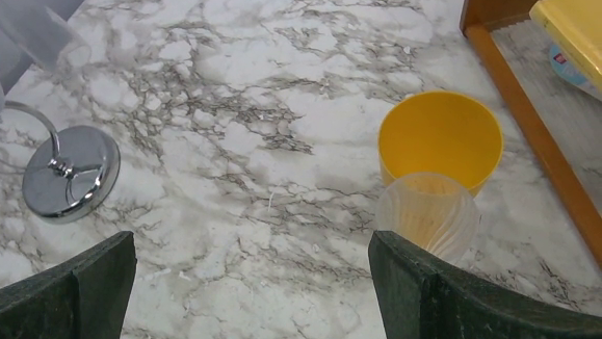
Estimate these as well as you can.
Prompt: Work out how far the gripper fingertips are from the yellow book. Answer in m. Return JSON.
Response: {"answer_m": 0.294}

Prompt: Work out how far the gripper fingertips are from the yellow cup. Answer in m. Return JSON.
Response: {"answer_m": 0.224}

